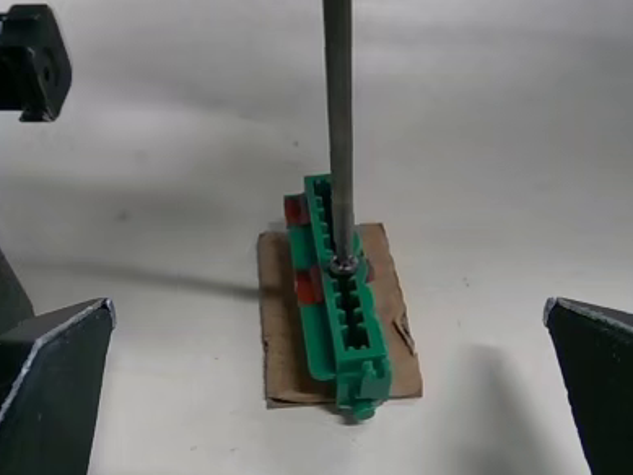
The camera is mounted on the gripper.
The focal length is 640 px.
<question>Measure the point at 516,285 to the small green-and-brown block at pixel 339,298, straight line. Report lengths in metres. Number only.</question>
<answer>0.037</answer>
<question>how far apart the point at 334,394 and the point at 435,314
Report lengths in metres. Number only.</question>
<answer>0.024</answer>
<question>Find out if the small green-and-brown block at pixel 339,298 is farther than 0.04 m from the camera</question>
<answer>Yes.</answer>
